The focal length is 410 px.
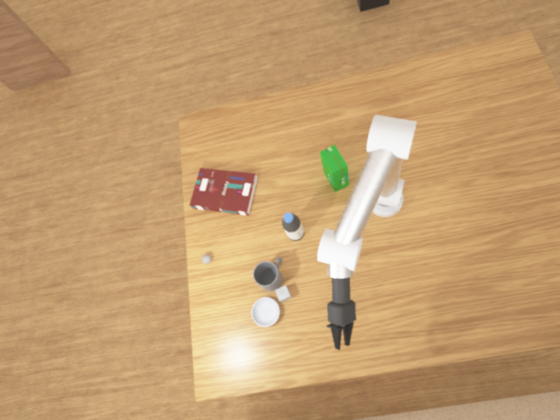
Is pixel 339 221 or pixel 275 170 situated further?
pixel 275 170

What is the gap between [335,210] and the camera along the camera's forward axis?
147.6 cm

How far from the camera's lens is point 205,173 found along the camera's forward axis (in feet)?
5.224

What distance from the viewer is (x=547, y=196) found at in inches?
53.40

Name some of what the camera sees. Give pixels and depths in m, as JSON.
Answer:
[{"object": "bowl", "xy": [265, 311], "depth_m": 1.387}, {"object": "book", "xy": [224, 191], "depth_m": 1.548}, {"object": "box", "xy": [334, 168], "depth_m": 1.362}, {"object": "bottle", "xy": [292, 227], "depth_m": 1.346}]

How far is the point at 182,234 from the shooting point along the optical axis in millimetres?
2418

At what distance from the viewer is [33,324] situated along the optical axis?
2387mm

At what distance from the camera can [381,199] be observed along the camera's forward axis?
134.4cm

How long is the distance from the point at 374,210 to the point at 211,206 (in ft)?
1.949

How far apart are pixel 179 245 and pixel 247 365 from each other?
1.196 m

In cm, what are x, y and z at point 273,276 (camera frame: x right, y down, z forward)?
(-2.3, 23.2, 142.6)

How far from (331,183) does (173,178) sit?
138.1cm

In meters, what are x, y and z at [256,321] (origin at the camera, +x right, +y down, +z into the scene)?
(-0.077, 0.370, 1.367)

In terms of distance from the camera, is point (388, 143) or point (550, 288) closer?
point (388, 143)

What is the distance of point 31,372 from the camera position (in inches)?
89.86

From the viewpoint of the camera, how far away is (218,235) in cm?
152.5

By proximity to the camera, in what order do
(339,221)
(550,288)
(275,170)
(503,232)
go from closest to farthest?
(339,221) < (550,288) < (503,232) < (275,170)

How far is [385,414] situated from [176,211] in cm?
156.1
